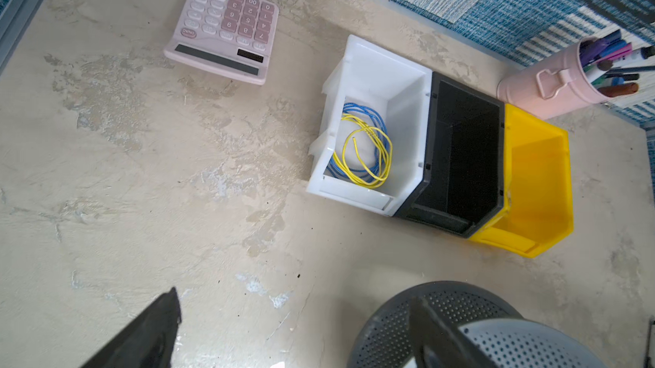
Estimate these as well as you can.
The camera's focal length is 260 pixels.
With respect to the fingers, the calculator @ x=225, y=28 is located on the left.
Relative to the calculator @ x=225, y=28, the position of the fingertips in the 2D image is lower.
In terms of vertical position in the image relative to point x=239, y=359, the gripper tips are further up.
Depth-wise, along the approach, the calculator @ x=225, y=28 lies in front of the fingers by 31.0cm.
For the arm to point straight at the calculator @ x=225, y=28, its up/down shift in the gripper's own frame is 8.6cm up.
